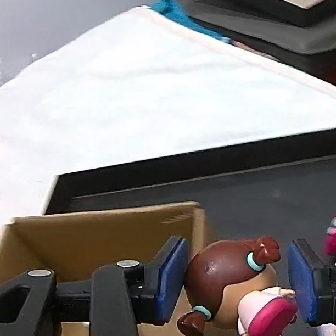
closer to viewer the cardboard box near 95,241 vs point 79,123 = The cardboard box near 95,241
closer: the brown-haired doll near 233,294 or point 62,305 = Point 62,305
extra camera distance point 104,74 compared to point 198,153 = 9.6 inches
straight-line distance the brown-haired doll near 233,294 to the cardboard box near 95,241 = 6.8 inches
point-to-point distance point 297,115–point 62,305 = 14.4 inches
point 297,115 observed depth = 16.2 inches
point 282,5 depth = 22.8 inches
